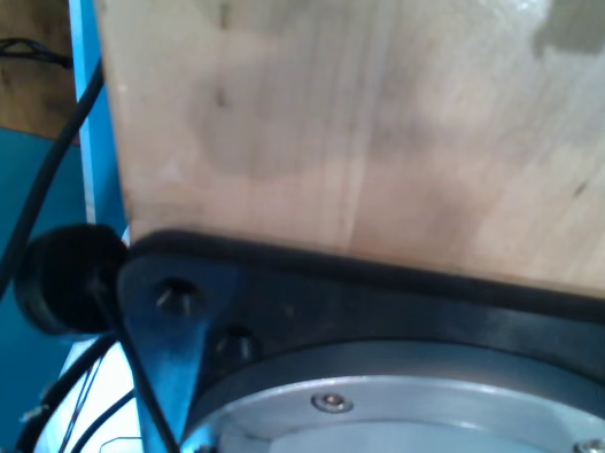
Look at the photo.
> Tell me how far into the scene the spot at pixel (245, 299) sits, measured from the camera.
5.7 inches
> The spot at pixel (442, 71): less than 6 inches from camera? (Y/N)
Y
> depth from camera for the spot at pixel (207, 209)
5.3 inches
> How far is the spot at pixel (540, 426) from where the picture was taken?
5.4 inches
